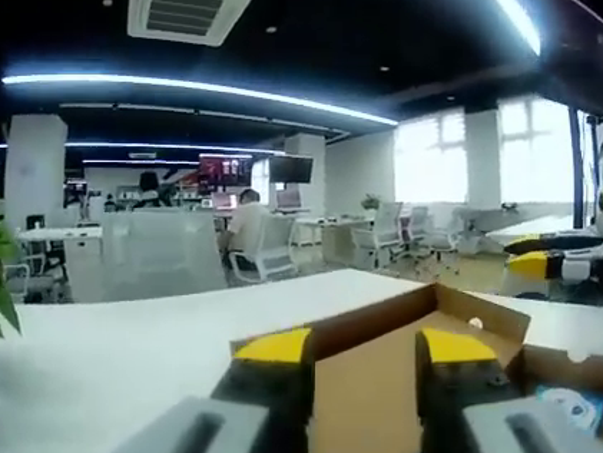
Next: the point at 171,403 or the point at 440,135, which is closer to the camera?
The point at 171,403

Depth estimate for the point at 156,334, please.
About 56 cm

The point at 428,91 and the point at 307,13: which of them is farther from the lens?
The point at 428,91

Hey, which is nearer the camera, the point at 567,151 or the point at 192,218?
The point at 192,218

Tell me how far it is between the point at 171,403 and the point at 307,13.
About 283 cm

